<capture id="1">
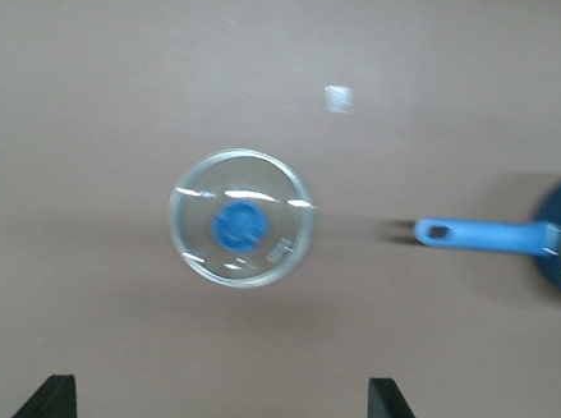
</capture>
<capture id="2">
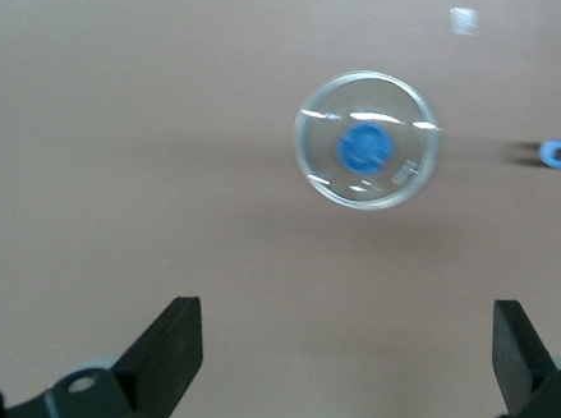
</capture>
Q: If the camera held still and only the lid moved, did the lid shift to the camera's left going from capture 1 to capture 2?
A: no
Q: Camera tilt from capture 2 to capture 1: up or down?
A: up
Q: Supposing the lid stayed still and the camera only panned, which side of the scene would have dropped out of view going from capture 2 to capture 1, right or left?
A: left
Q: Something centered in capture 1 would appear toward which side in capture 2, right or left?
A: right
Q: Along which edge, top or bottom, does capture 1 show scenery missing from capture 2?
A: top
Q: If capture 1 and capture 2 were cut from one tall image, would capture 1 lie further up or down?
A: up
